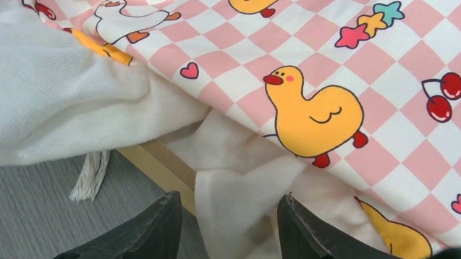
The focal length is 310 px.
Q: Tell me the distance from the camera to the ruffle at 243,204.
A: ~140 mm
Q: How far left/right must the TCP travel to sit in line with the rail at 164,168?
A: left by 33 mm
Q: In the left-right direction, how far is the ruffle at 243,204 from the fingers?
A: right by 7 mm
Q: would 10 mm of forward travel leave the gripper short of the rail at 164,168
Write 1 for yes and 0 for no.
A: 1
